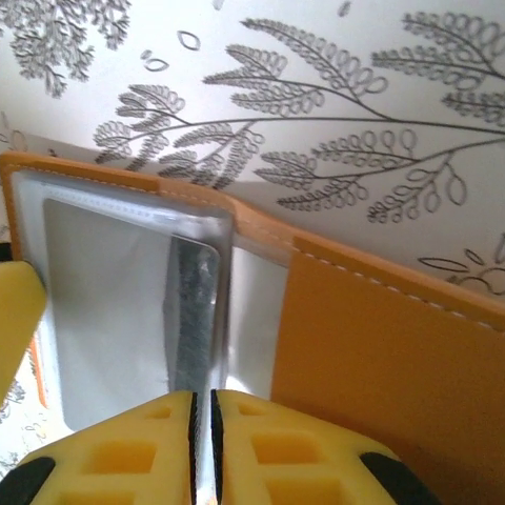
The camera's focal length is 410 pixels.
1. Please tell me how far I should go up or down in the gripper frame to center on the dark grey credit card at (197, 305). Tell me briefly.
Shift 0.02 meters up.
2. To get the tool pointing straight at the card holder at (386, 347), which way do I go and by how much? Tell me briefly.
Jog 0.03 meters to the right and 0.03 meters up.
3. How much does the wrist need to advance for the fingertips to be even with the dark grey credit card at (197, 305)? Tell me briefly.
Approximately 0.01 meters.
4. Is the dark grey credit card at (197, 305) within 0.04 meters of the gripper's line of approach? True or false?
true
